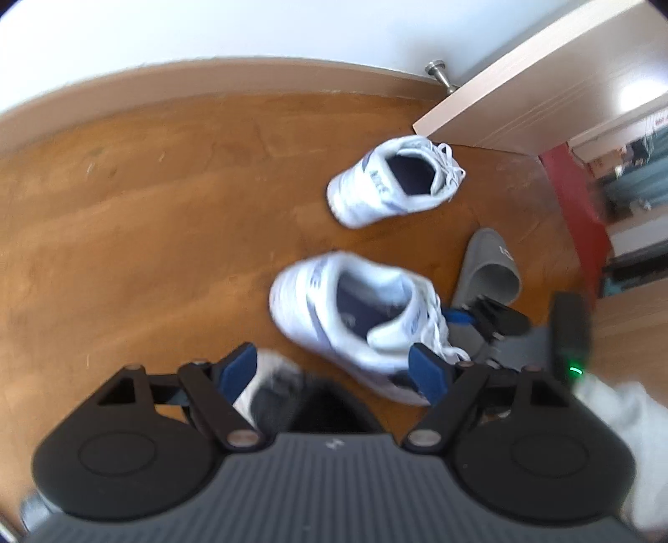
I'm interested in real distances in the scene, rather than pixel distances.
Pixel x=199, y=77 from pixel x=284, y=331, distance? 30.3 centimeters
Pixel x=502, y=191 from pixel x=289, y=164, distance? 53.2 centimeters
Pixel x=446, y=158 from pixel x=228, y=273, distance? 27.1 centimeters
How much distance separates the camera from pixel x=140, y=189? 25.7 centimeters
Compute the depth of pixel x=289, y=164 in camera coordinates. 35.1 centimeters
